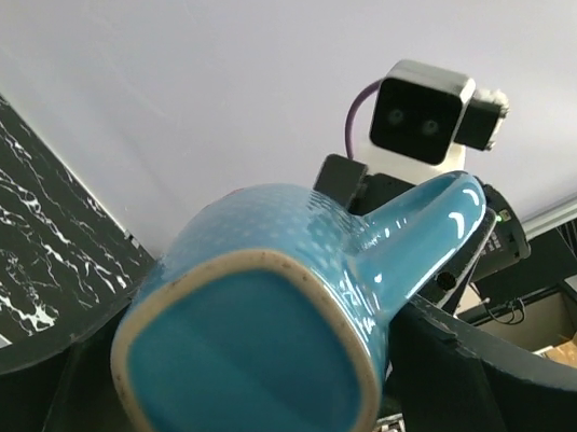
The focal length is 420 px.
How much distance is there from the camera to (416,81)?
20.6 cm

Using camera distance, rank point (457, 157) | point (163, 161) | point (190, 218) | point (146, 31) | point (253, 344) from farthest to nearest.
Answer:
point (190, 218) > point (163, 161) > point (146, 31) > point (457, 157) > point (253, 344)

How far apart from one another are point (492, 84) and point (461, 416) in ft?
2.351

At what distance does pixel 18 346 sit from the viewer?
0.082 meters

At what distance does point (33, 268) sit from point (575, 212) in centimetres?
87.8

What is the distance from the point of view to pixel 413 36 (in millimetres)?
644

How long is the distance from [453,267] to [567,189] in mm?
750

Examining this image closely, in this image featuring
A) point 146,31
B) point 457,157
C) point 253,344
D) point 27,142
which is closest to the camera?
point 253,344

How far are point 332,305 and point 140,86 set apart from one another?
2.164 feet

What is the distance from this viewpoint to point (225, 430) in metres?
0.082

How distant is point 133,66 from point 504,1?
559mm

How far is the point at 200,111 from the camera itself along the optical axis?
67.7 cm

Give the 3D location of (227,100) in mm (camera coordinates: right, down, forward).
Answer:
(-98, -182, 671)

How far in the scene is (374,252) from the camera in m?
0.102

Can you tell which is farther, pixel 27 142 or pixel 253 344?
pixel 27 142

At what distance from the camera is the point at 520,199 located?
786 millimetres

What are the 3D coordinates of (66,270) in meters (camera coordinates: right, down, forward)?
(-0.280, 0.069, 0.518)

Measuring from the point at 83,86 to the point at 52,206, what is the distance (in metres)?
0.209

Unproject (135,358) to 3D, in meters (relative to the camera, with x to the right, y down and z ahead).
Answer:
(-0.030, 0.028, 0.081)

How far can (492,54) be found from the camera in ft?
2.178

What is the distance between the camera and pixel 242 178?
2.403 ft

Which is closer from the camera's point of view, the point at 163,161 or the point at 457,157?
the point at 457,157

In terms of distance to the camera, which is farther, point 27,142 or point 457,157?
point 27,142
